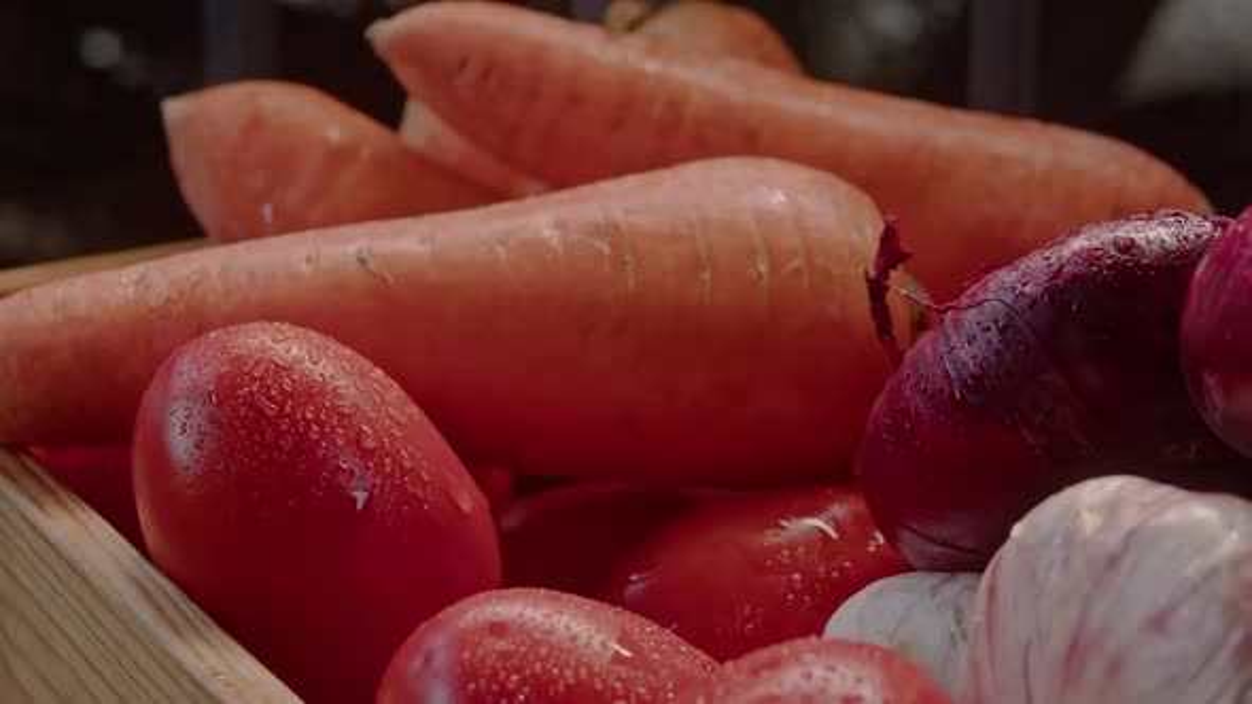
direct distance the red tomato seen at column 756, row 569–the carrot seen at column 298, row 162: 18.0 centimetres
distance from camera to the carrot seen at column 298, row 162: 50.9 centimetres
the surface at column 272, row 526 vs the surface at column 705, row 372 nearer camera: the surface at column 272, row 526
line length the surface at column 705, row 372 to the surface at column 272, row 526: 8.9 centimetres
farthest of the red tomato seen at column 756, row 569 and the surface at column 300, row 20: the surface at column 300, row 20
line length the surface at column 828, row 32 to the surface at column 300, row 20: 13.8 centimetres
